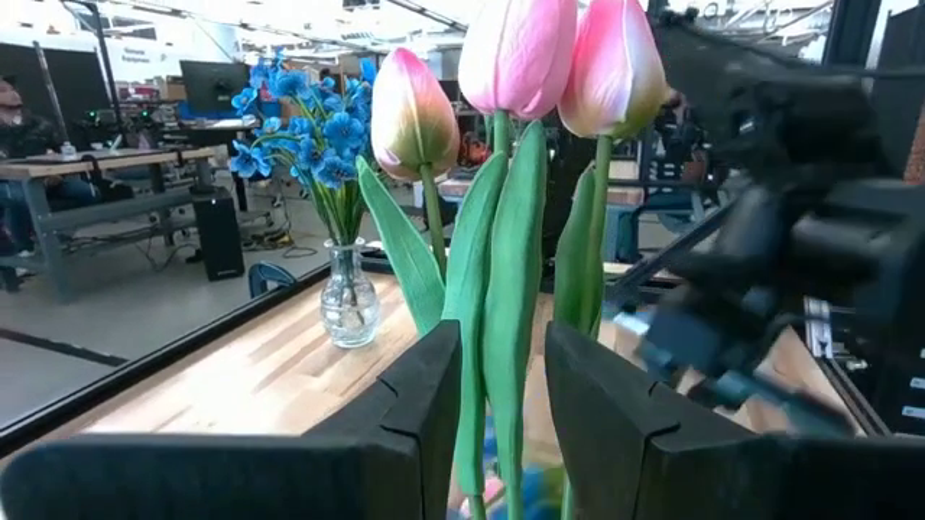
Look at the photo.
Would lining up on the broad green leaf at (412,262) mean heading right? No.
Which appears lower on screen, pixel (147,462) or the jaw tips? In the frame, pixel (147,462) appears lower than the jaw tips.
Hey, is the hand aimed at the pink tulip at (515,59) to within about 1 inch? No.
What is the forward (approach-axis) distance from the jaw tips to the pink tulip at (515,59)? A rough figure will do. Around 2 inches.
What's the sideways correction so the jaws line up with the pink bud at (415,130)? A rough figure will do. 1 inch to the left.
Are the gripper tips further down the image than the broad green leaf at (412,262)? Yes.
